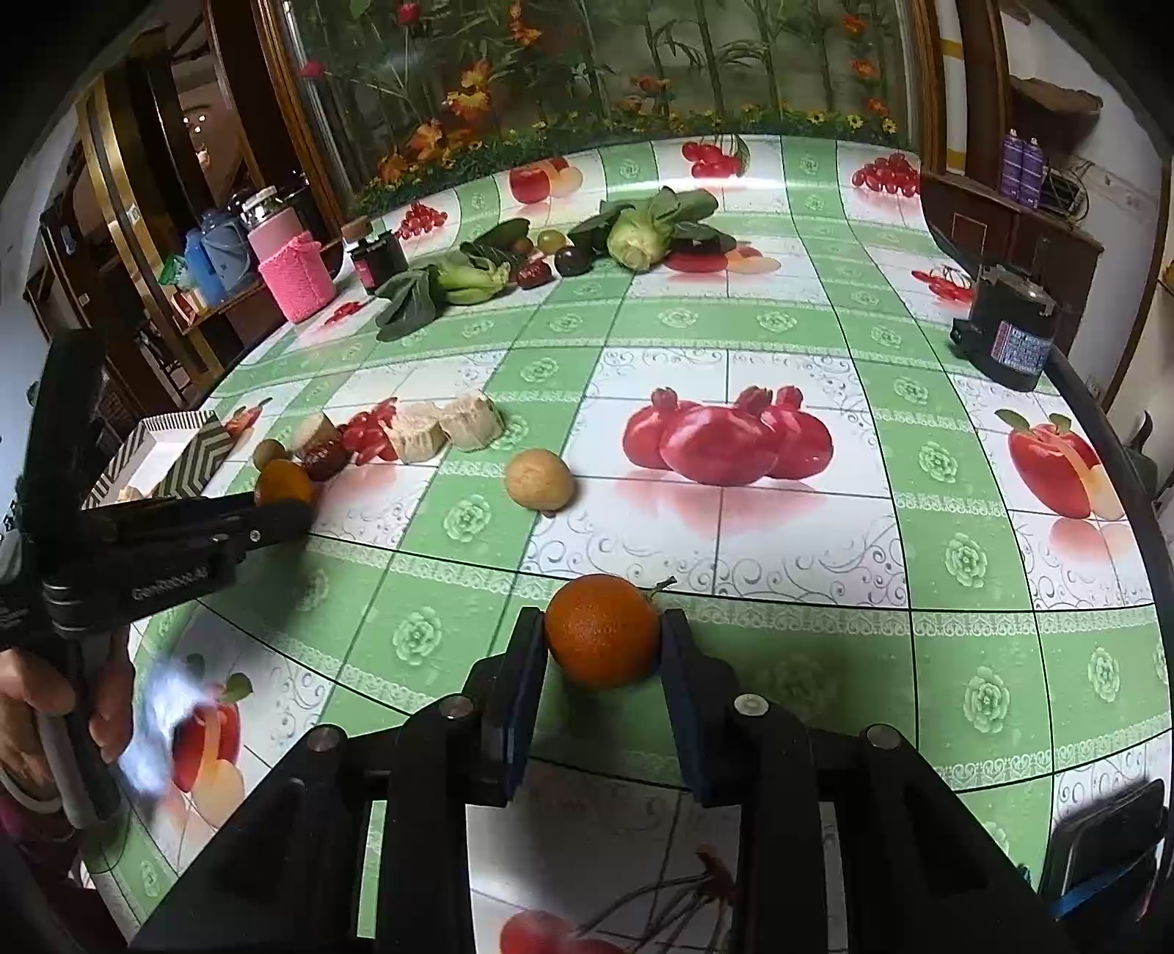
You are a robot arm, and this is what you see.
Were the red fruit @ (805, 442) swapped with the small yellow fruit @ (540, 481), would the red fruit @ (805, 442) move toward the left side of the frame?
yes
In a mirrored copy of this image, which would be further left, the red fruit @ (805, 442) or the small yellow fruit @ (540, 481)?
the red fruit
